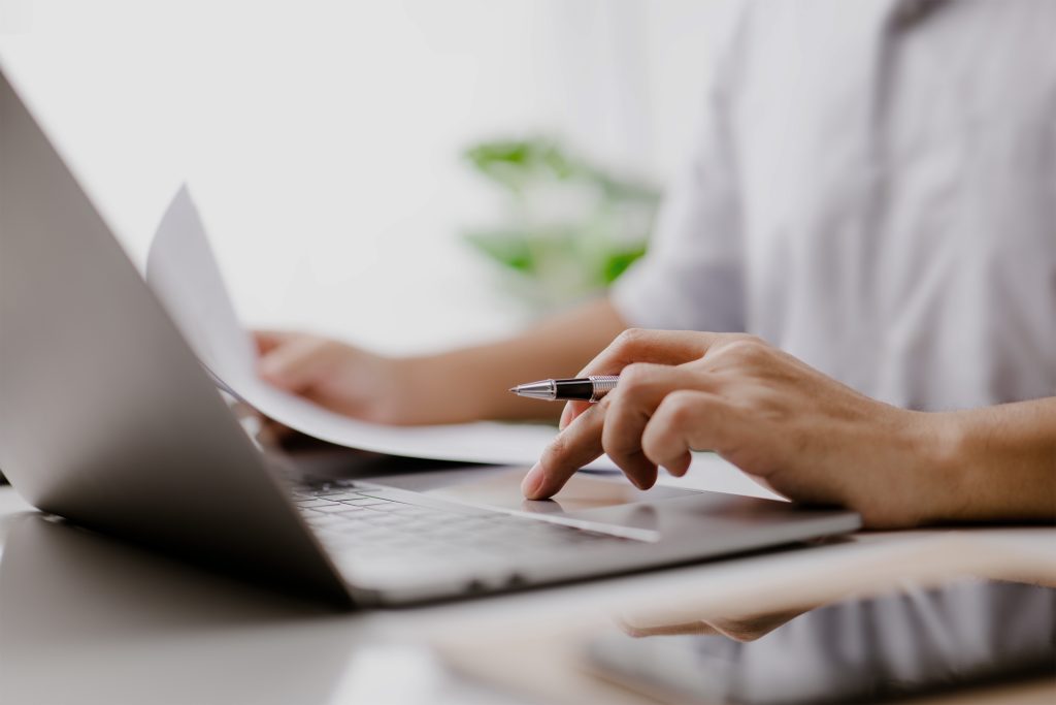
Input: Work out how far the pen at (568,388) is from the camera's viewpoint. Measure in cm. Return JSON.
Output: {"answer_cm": 54.0}
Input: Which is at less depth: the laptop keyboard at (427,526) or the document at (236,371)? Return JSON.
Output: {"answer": "laptop keyboard"}
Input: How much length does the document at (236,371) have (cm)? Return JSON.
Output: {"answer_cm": 30.5}
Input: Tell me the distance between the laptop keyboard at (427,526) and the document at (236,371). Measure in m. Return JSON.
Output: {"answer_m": 0.223}
